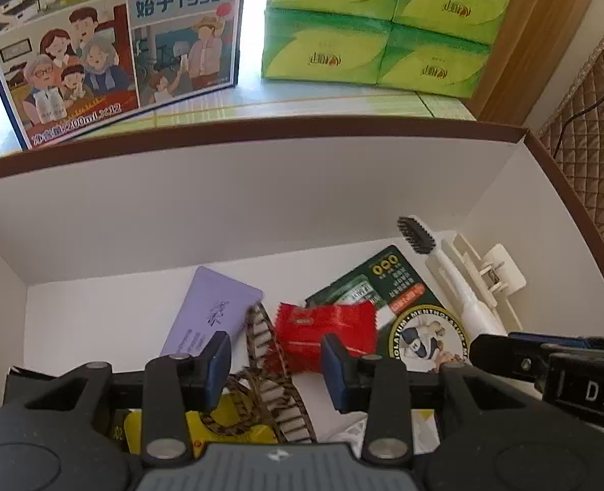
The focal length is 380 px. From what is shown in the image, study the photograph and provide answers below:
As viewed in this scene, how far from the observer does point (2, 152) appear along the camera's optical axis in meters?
0.27

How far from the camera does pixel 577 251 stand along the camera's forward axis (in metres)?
0.18

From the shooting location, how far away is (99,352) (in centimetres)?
20.1

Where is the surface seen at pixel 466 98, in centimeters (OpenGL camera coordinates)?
(20.8, 18.3, -41.8)

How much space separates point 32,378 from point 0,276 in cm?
9.7

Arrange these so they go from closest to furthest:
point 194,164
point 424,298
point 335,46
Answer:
point 194,164
point 424,298
point 335,46

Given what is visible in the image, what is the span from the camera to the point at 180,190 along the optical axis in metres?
0.18

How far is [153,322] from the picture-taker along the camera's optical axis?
8.64 inches

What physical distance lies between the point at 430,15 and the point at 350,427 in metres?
0.38

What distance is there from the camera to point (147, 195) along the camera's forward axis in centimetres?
17.7

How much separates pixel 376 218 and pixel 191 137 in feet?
0.46

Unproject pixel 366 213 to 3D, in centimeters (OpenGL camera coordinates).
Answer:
(4.2, 2.1, -24.4)

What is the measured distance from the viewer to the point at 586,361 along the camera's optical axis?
9.0 centimetres

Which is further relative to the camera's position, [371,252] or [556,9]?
[556,9]

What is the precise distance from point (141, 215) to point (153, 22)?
18.1cm

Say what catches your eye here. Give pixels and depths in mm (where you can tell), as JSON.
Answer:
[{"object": "open brown box", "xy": [230, 138], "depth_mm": 164}, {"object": "lilac card", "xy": [209, 313], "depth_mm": 218}, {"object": "blue milk carton", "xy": [108, 21], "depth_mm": 226}, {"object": "green ointment pack", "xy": [392, 300]}, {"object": "leopard-print hair clip", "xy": [270, 397], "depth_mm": 193}, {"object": "red wrapper", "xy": [326, 326]}]

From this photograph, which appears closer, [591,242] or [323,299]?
[591,242]

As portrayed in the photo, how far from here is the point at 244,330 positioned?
0.734 ft
